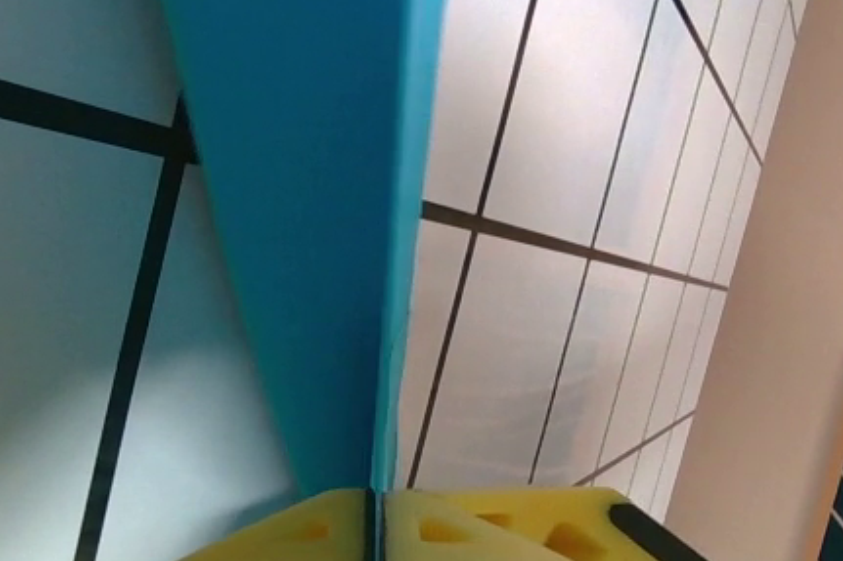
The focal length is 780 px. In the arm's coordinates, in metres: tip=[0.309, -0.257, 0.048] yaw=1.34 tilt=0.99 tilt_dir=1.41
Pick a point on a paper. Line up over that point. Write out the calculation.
Paper: at (292, 71)
Spot straight below the gripper: (155, 426)
Offset right in the image ≈ 0.007 m
Offset up in the image ≈ 0.052 m
Image right, in the arm's axes = (cos(yaw), sin(yaw)) = (cos(1.34), sin(1.34)) = (0.229, 0.973)
Image up, in the arm's axes = (-sin(yaw), cos(yaw)) = (-0.973, 0.229)
Move = offset right × image right + offset up × image up = 0.007 × (0.229, 0.973) + 0.052 × (-0.973, 0.229) = (-0.049, 0.019) m
Target = tip + move = (0.309, -0.257) + (-0.049, 0.019) = (0.260, -0.238) m
Distance to move = √((-0.049)² + 0.019²) = 0.053 m
Lined up before the move (within 0.02 m)? 0.053 ≥ 0.02, so no
